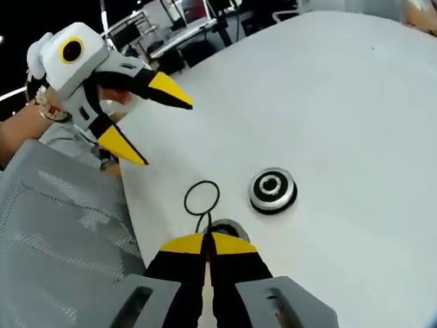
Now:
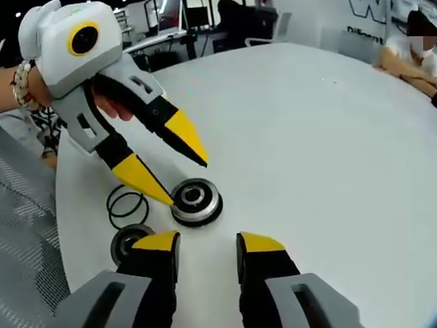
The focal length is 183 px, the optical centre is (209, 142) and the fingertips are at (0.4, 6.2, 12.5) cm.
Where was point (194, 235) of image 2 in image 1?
[273, 222]
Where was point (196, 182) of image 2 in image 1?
[272, 171]
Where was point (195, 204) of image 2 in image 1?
[273, 193]
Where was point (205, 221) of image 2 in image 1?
[282, 208]
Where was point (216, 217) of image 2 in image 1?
[292, 203]
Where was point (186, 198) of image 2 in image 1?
[264, 188]
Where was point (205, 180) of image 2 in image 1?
[279, 169]
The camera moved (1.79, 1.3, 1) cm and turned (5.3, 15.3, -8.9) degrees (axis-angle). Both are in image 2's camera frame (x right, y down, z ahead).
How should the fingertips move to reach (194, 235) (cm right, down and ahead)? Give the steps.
In image 1: (273, 222)
Lens distortion: too large to triangulate
Depth ≈ 13.4 cm
Right of the camera ≈ -1.2 cm
Down from the camera ≈ 7.5 cm
From the fingertips = (right, down, depth) - fingertips = (-1.2, 7.5, 13.4) - (0.4, 6.2, 12.5) = (-1.6, 1.3, 0.9) cm
Between the fingers? maybe
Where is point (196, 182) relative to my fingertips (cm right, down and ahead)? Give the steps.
In image 1: (272, 171)
Lens distortion: too large to triangulate
Depth ≈ 15.3 cm
Right of the camera = (x - centre x) · depth / focal length = (196 - 209) · 15.3 / 183 = -1.1 cm
Down from the camera = (y - centre y) · depth / focal length = (182 - 142) · 15.3 / 183 = 3.3 cm
From the fingertips = (right, down, depth) - fingertips = (-1.1, 3.3, 15.3) - (0.4, 6.2, 12.5) = (-1.5, -2.9, 2.8) cm
Between the fingers? no
